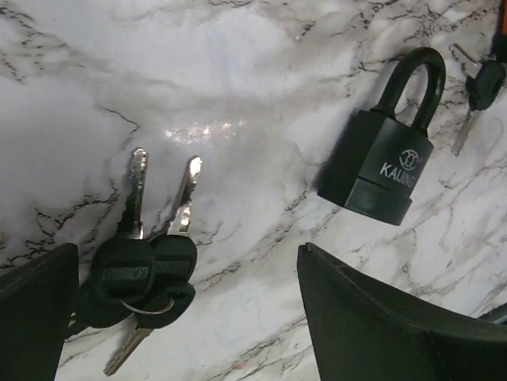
<question>Taking horizontal pixel position as a number rising toward the right, does the padlock at (380, 157) score lower than the small key at (487, 76)?</question>
<answer>yes</answer>
<question>If the small key at (487, 76) and the padlock at (380, 157) are sorted by x with reverse=True, which ends up last, the small key at (487, 76) or the padlock at (380, 157)?</question>
<answer>the padlock</answer>
